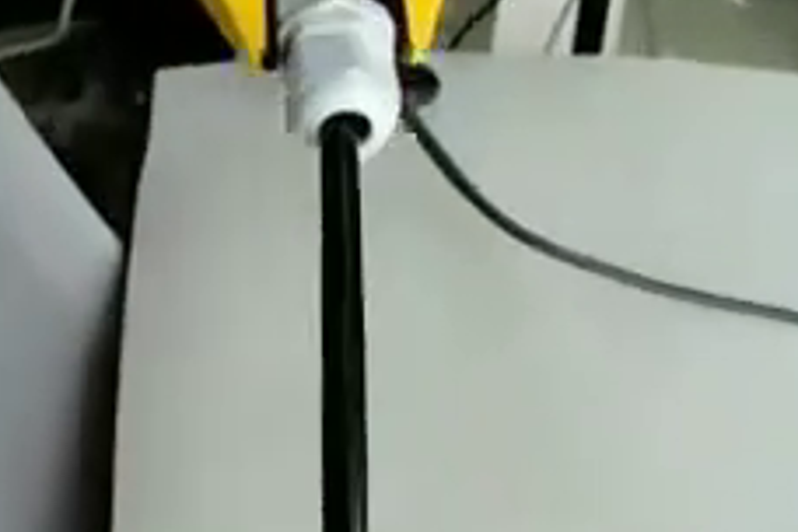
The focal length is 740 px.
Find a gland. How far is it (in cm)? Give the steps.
Position in the image: (348, 75)
Opposite edges: (285, 75), (397, 75)
Size in pixels = 397 - 285 = 112 px
Real size ~ 1.8 cm
Depth = focal length * real size / size in pixels = 740 * 1.8 / 112 = 11.9 cm
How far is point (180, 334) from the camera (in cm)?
34.2
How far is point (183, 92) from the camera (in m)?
0.510
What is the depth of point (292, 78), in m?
0.118
